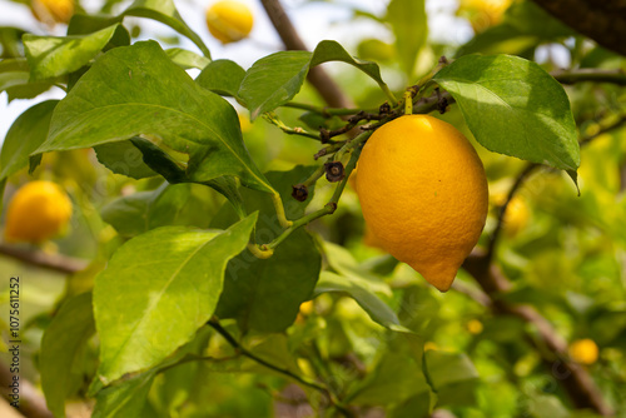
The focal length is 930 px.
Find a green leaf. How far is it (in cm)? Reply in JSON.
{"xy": [154, 112], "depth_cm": 41.8}
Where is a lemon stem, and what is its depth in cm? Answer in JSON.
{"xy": [329, 204], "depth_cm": 44.6}
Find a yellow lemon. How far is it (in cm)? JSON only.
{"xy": [423, 194], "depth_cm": 44.7}
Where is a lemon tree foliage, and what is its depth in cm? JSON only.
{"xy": [513, 108], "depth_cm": 42.2}
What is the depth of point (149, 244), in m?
0.409
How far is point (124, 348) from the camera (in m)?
0.370
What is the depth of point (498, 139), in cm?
40.8
